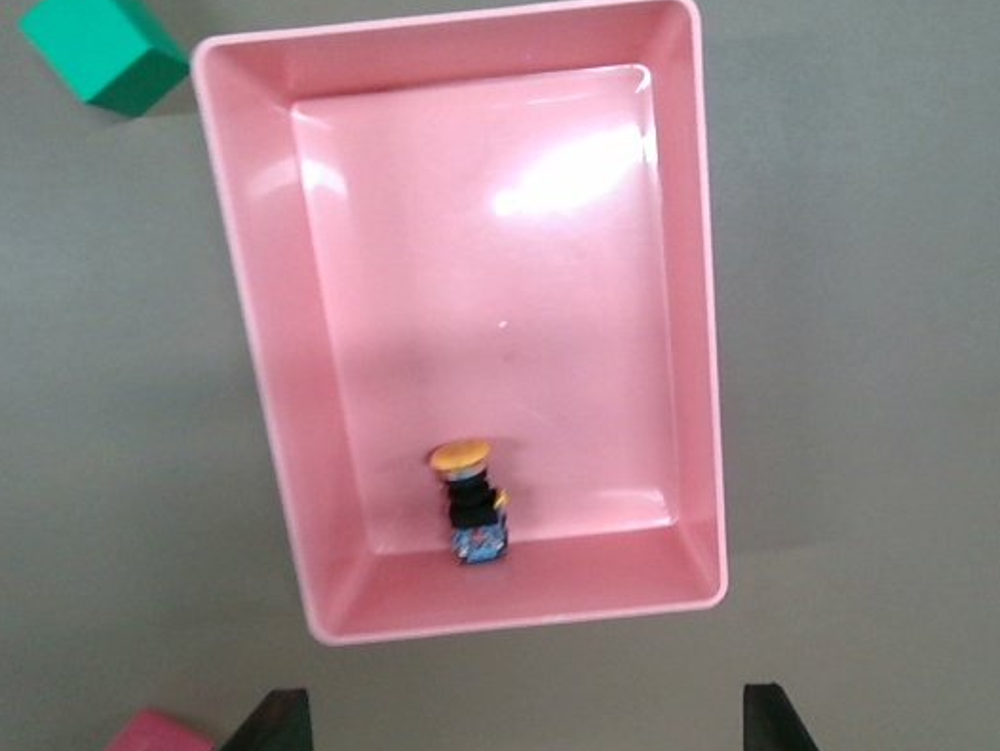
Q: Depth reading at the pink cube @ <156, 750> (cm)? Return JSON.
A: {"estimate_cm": 52.5}
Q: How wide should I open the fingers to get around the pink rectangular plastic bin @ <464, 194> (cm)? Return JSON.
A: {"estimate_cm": 24.2}
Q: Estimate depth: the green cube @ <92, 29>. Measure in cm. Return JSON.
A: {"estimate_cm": 38.5}
